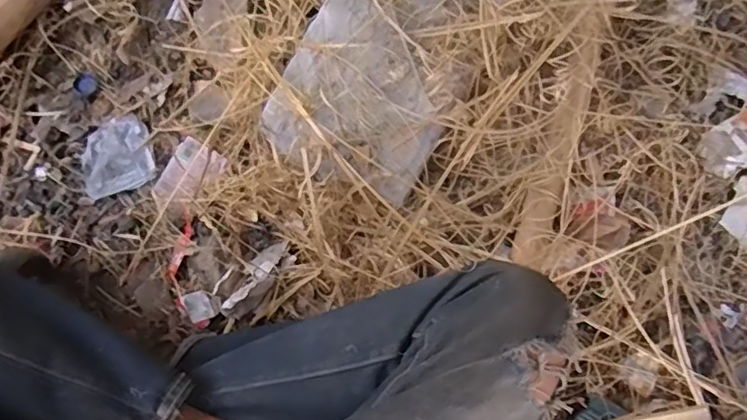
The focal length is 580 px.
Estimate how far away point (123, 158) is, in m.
0.702
